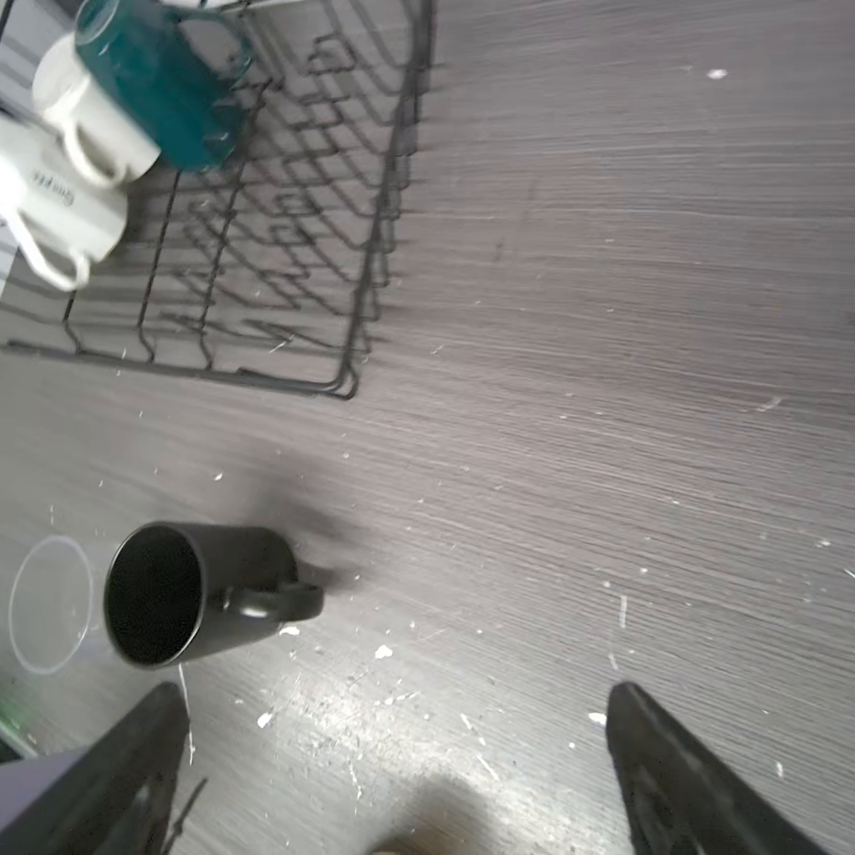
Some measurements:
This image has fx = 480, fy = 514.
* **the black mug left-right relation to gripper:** left
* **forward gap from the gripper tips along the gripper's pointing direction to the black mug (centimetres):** 19.9
